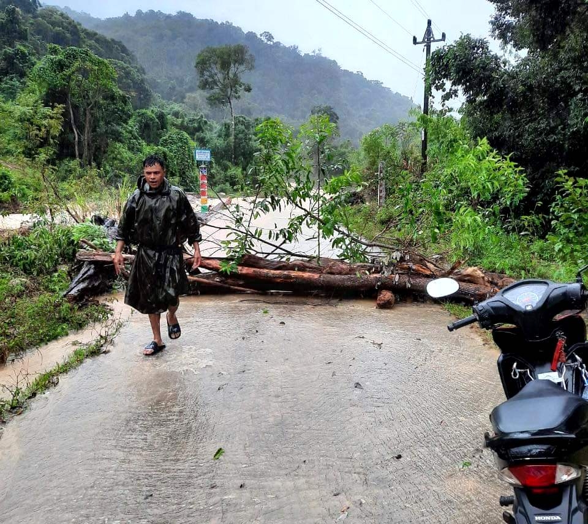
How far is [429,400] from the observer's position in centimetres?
315

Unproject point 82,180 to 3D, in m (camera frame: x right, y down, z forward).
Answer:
(-5.43, -2.09, 11.54)

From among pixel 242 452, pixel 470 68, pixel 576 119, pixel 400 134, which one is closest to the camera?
pixel 242 452

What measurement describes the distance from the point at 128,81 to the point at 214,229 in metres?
34.7

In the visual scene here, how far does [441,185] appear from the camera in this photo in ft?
20.2

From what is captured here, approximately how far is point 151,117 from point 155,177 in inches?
1096

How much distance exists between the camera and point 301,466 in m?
2.45

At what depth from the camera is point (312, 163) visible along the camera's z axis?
5652mm

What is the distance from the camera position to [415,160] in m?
17.6

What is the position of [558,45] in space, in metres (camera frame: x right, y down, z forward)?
(6.29, -5.15, 10.68)

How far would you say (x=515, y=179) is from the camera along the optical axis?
6.47m

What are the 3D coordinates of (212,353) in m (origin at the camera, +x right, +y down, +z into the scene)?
(-0.73, 0.82, 4.01)

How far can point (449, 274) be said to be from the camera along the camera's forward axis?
549 cm

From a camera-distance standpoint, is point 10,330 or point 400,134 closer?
point 10,330

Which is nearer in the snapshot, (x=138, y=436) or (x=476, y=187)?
(x=138, y=436)

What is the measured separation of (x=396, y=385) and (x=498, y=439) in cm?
211

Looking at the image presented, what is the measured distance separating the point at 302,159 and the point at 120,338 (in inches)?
118

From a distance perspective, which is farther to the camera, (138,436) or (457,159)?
(457,159)

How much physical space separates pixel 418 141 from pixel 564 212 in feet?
53.9

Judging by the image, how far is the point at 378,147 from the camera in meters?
18.5

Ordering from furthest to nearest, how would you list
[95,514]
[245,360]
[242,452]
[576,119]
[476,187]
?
[576,119]
[476,187]
[245,360]
[242,452]
[95,514]

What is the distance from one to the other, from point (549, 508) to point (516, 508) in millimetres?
102

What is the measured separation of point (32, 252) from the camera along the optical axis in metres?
6.15
